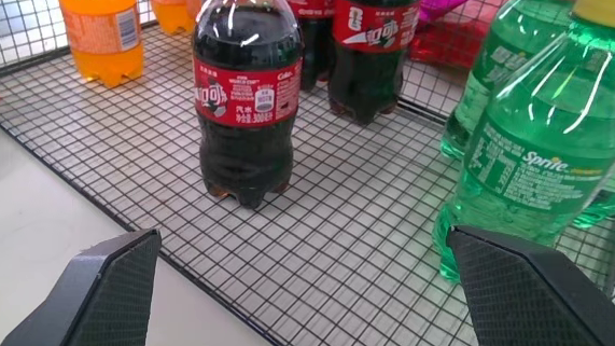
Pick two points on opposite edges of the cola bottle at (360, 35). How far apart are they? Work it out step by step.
Actual size ≈ 5.8 cm
Opposite edges: (332, 29), (407, 46)
Apparent size = √((407 - 332)² + (46 - 29)²) = 77 px
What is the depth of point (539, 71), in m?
0.177
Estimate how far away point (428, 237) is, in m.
0.285
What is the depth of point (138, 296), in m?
0.087
